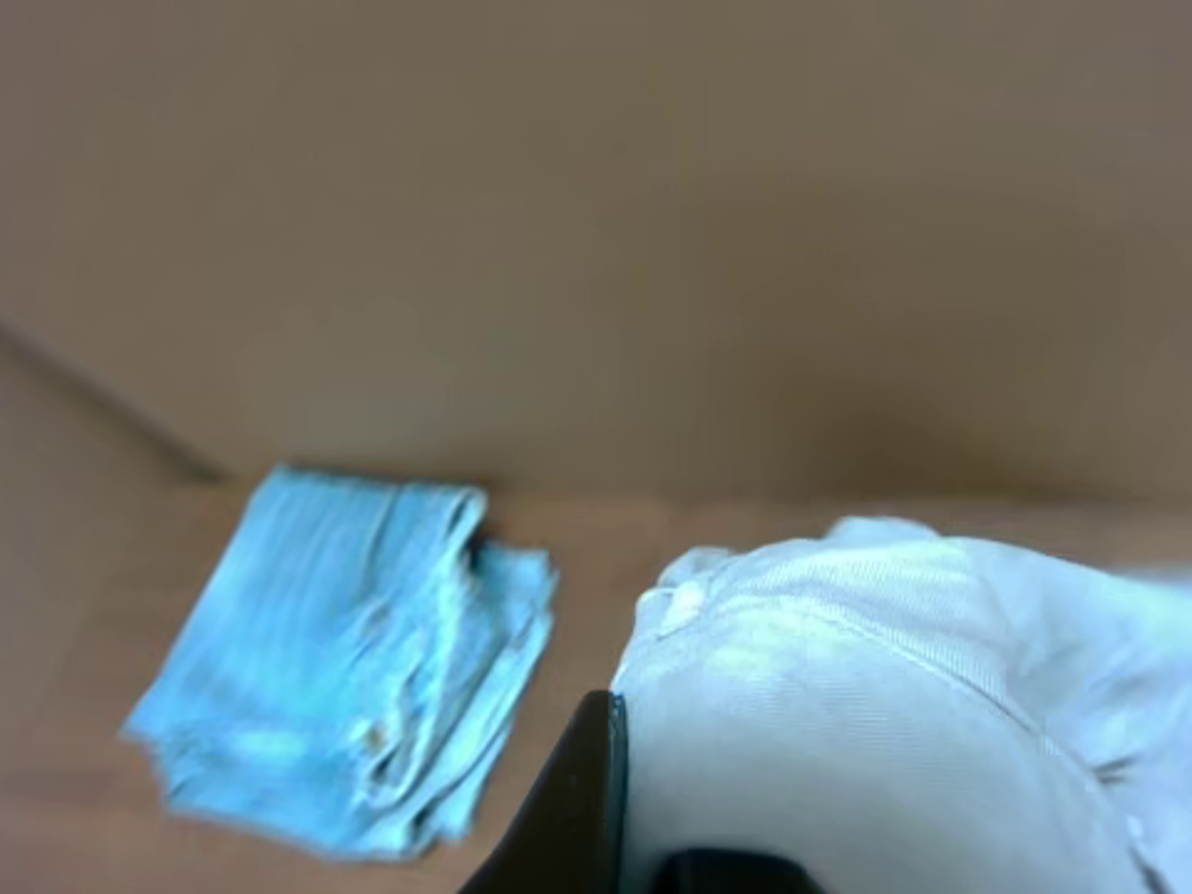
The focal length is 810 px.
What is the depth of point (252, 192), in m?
0.388
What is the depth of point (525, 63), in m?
0.302
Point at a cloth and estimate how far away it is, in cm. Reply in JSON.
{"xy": [319, 721], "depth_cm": 53.8}
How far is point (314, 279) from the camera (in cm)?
44.2
